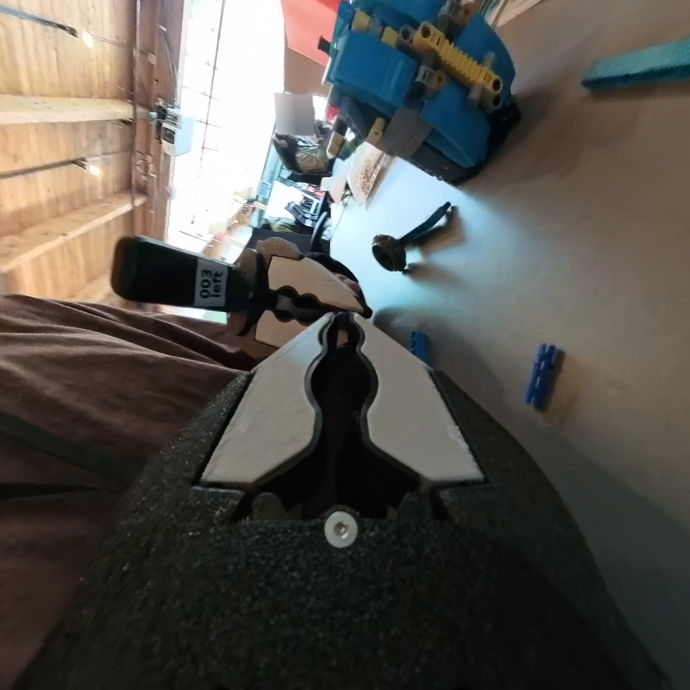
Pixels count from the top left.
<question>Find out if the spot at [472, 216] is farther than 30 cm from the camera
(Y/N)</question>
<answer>N</answer>
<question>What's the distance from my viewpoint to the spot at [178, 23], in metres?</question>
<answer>I'd estimate 3.578 m.</answer>
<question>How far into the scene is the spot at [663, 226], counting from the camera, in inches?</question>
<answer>3.6 in or so.</answer>
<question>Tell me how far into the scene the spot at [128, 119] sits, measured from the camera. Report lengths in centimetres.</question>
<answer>The spot at [128, 119] sits about 383.5 cm away.</answer>
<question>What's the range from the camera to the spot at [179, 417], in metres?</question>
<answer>It's roughly 0.268 m from the lens.</answer>
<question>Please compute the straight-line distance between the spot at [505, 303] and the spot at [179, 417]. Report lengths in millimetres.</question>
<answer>Around 278 mm, point to point.</answer>
